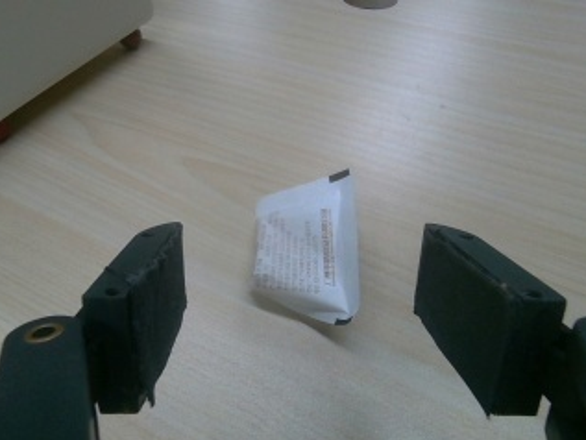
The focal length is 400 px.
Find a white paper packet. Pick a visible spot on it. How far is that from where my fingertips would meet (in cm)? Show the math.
Where the fingertips would meet: at (295, 252), depth ≈ 11.2 cm
White paper packet: at (305, 267), depth ≈ 16.4 cm
Forward = object depth - fingertip depth = 16.4 - 11.2 = 5.2 cm
Right of the fingertips ≈ 0.9 cm
Down from the fingertips ≈ 1.0 cm
Total distance = sqrt(forward^2 + right^2 + down^2) = sqrt(5.2^2 + 0.9^2 + 1.0^2) = 5.4 cm
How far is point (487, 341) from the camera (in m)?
0.073
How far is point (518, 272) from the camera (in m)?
0.074
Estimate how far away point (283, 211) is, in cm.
18.5
